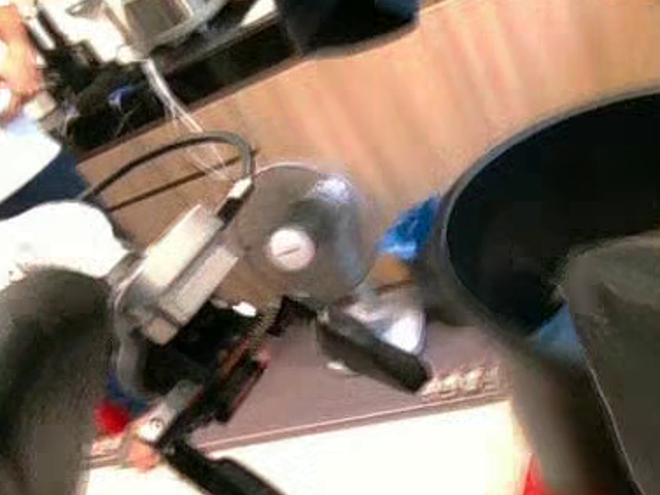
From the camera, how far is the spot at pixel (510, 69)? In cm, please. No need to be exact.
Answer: around 118 centimeters
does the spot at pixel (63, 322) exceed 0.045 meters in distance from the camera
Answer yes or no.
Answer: yes
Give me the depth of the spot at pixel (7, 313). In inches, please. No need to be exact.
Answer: around 3 inches
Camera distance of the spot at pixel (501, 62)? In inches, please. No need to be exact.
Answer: around 46 inches
